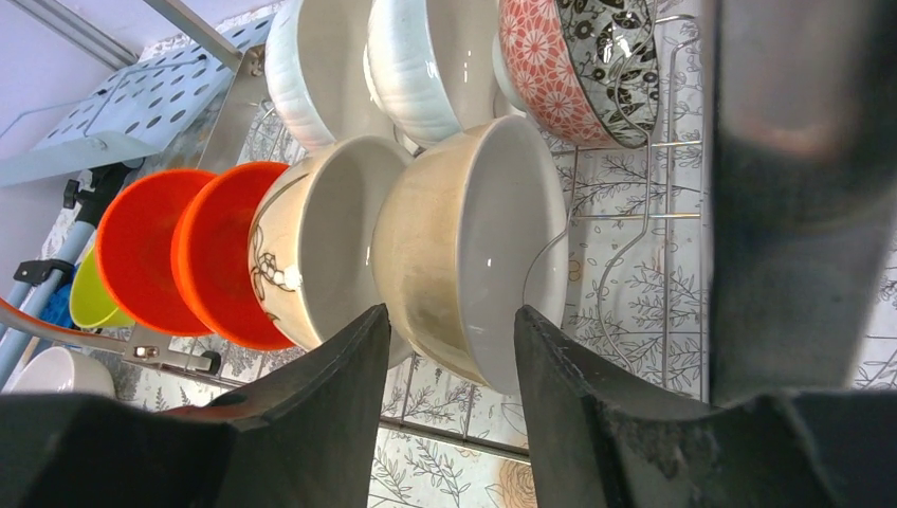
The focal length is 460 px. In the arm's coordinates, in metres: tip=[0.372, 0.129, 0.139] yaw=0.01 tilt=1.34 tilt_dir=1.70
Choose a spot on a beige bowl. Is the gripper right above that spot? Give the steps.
Beige bowl: pixel (315, 214)
Spot straight below the gripper: (453, 317)
Offset right in the picture ≈ -0.058 m
Offset up in the picture ≈ 0.049 m
Picture right, in the arm's axes = (cos(yaw), sin(yaw)) = (cos(0.01), sin(0.01)) = (1.000, 0.010)
Picture up, in the arm's axes = (-sin(yaw), cos(yaw)) = (-0.010, 1.000)
Move = offset right × picture right + offset up × picture up = -0.058 × (1.000, 0.010) + 0.049 × (-0.010, 1.000) = (-0.058, 0.048) m
Goal = tip + move = (0.372, 0.129) + (-0.058, 0.048) = (0.314, 0.177) m
Distance to move = √((-0.058)² + 0.048²) = 0.075 m
Lined up (within 0.02 m)? 0.075 ≥ 0.02, so no
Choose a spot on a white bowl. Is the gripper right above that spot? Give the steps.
White bowl: pixel (325, 106)
Spot straight below the gripper: (453, 317)
Offset right in the picture ≈ -0.086 m
Offset up in the picture ≈ 0.138 m
Picture right, in the arm's axes = (cos(yaw), sin(yaw)) = (cos(0.01), sin(0.01)) = (1.000, 0.010)
Picture up, in the arm's axes = (-sin(yaw), cos(yaw)) = (-0.010, 1.000)
Move = offset right × picture right + offset up × picture up = -0.086 × (1.000, 0.010) + 0.138 × (-0.010, 1.000) = (-0.087, 0.137) m
Goal = tip + move = (0.372, 0.129) + (-0.087, 0.137) = (0.285, 0.266) m
Distance to move = √((-0.087)² + 0.137²) = 0.162 m
Lined up (within 0.02 m)? 0.162 ≥ 0.02, so no
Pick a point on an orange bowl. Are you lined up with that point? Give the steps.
Orange bowl: pixel (135, 233)
Spot straight below the gripper: (453, 317)
Offset right in the picture ≈ -0.224 m
Offset up in the picture ≈ 0.088 m
Picture right, in the arm's axes = (cos(yaw), sin(yaw)) = (cos(0.01), sin(0.01)) = (1.000, 0.010)
Picture up, in the arm's axes = (-sin(yaw), cos(yaw)) = (-0.010, 1.000)
Move = offset right × picture right + offset up × picture up = -0.224 × (1.000, 0.010) + 0.088 × (-0.010, 1.000) = (-0.225, 0.086) m
Goal = tip + move = (0.372, 0.129) + (-0.225, 0.086) = (0.147, 0.215) m
Distance to move = √((-0.225)² + 0.086²) = 0.241 m
Lined up (within 0.02 m)? 0.241 ≥ 0.02, so no
